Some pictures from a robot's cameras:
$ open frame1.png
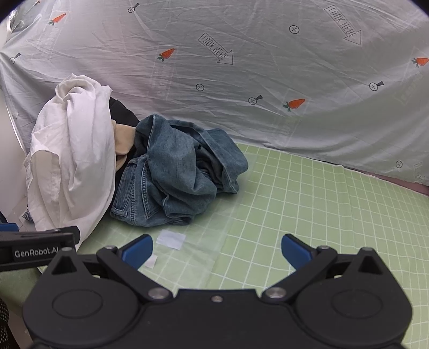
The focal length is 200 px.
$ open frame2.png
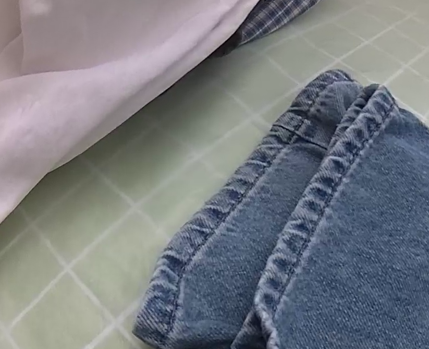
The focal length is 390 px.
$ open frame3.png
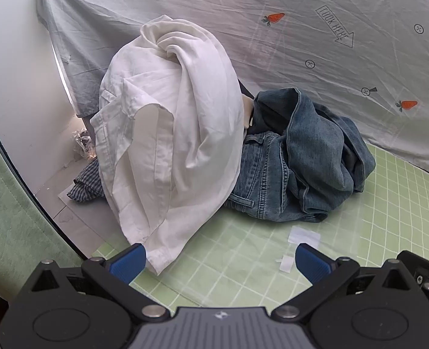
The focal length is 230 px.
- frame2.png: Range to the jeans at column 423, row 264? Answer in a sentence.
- The image puts the jeans at column 423, row 264 at a depth of 170 mm.
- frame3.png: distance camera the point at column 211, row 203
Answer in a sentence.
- The z-distance from the camera to the point at column 211, row 203 is 372 mm.
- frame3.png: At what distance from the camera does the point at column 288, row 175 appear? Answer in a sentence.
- Relative to the camera, the point at column 288, row 175 sits at a depth of 370 mm.
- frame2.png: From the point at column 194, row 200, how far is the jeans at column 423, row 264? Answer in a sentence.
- The actual distance between the point at column 194, row 200 and the jeans at column 423, row 264 is close to 122 mm.
